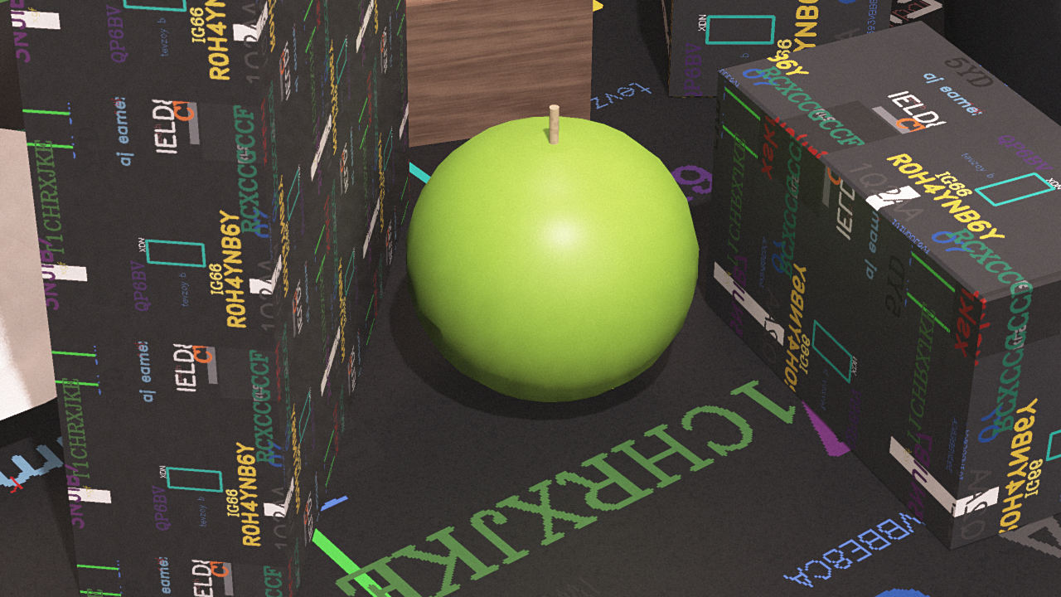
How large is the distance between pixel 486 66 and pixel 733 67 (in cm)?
12.2

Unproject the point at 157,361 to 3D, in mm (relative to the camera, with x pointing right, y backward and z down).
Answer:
(-82, -560, 14)

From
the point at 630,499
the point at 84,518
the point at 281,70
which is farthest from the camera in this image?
the point at 630,499

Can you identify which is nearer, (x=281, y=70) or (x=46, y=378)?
(x=281, y=70)

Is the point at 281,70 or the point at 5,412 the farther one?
the point at 5,412

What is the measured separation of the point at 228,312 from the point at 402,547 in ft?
0.32

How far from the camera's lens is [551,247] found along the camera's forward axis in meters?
0.62

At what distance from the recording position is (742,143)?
0.67 m

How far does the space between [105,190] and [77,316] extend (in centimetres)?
3.4

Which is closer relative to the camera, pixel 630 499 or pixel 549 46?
pixel 630 499

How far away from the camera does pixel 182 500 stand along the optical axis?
0.58 metres

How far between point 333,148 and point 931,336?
0.15 m

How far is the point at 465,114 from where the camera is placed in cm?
77.6

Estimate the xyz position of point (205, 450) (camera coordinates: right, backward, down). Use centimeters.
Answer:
(-7.3, -57.2, 3.4)

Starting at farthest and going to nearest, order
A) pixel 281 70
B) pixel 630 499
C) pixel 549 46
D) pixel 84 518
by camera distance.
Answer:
1. pixel 549 46
2. pixel 630 499
3. pixel 84 518
4. pixel 281 70

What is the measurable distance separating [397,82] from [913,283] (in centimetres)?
17.4

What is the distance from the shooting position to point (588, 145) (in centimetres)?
64.3

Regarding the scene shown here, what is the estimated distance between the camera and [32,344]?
2.237 ft

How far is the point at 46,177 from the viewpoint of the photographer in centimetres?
53.6

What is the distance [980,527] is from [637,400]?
100 mm

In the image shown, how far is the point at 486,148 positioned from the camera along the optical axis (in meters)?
0.65

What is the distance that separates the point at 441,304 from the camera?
639mm

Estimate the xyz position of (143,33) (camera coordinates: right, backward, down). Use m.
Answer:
(-0.078, -0.513, -0.054)
